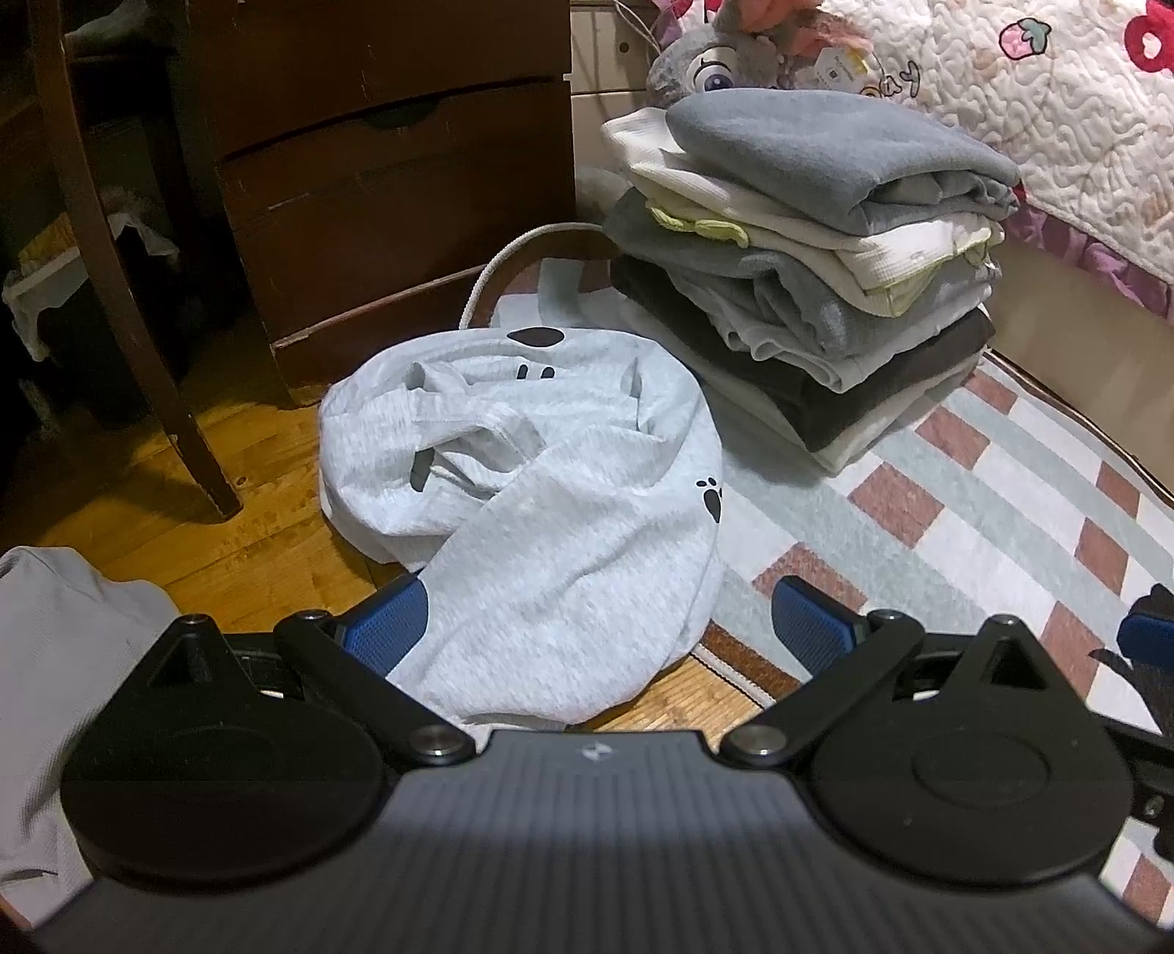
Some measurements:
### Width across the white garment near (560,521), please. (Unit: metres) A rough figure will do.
0.23 metres

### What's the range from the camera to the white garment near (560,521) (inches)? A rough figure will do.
13 inches

